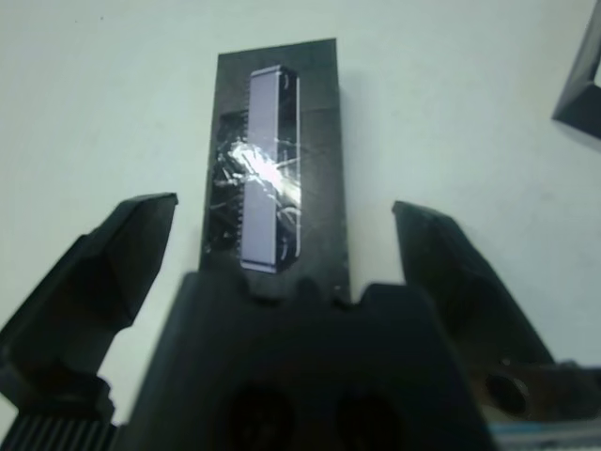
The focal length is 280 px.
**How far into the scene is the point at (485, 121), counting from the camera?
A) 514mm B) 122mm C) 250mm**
B

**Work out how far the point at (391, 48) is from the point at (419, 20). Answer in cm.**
2.3cm.

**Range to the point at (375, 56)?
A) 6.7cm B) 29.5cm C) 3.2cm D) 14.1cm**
D

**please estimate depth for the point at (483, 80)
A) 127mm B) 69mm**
A

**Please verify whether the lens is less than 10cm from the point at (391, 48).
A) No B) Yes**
A

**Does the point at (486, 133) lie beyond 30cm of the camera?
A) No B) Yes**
A

